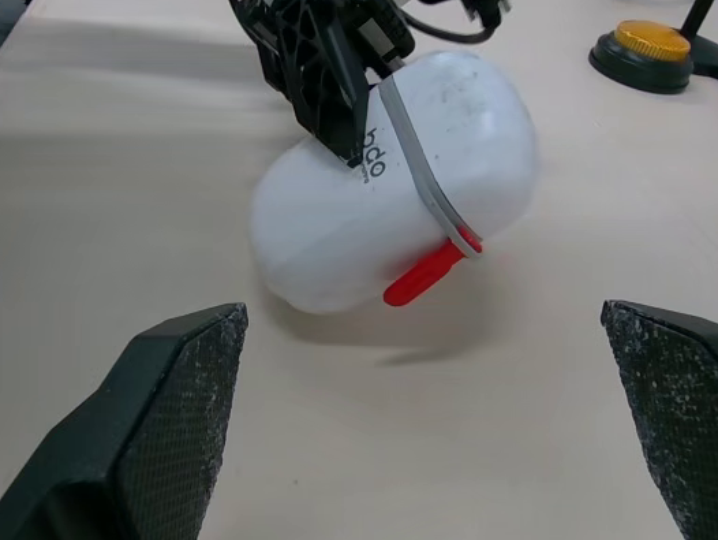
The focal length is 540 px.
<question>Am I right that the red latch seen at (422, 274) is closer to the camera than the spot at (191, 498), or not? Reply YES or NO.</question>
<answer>NO</answer>
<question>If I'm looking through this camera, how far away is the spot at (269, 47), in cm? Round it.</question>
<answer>approximately 20 centimetres</answer>
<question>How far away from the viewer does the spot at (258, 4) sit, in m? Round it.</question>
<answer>approximately 0.19 metres</answer>
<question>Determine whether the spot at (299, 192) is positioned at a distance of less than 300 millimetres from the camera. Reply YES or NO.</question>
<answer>YES</answer>
